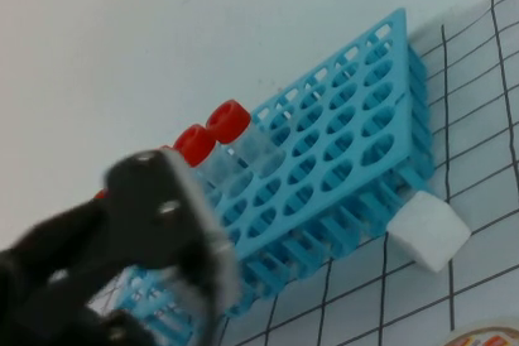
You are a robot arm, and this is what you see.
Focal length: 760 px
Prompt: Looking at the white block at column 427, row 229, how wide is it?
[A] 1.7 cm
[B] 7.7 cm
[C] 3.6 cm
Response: C

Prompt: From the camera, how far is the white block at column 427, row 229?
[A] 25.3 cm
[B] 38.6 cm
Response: B

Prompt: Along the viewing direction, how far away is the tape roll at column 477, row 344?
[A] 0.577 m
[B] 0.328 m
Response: B

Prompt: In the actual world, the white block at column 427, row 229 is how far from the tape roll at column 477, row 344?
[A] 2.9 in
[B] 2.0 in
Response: A

